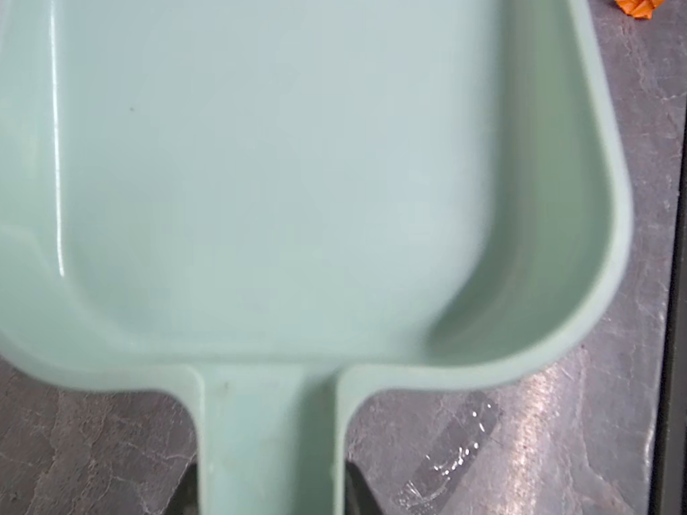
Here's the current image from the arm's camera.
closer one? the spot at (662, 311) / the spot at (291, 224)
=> spot at (291, 224)
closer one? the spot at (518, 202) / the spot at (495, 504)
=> spot at (518, 202)
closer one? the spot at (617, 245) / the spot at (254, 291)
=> spot at (617, 245)
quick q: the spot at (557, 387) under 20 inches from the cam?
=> yes
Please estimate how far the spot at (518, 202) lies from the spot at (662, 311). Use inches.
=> 9.0
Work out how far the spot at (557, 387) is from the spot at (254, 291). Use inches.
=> 8.3
